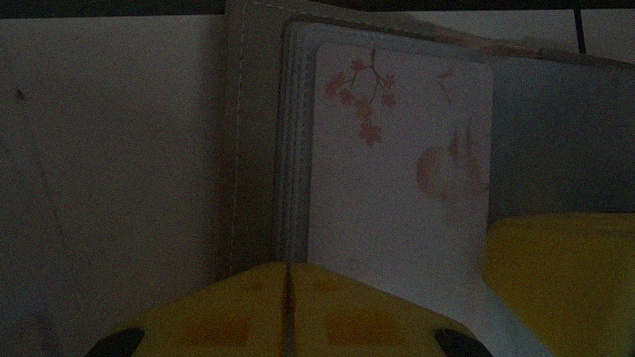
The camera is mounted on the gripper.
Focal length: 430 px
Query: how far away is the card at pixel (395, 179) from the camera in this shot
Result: 10.2 cm
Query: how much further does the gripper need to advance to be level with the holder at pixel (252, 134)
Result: 1.7 cm
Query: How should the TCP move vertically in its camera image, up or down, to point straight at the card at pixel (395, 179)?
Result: up
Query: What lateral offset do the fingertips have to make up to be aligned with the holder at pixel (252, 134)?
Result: left by 0.8 cm
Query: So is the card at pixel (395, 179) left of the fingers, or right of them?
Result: right
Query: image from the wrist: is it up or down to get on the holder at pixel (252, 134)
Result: up
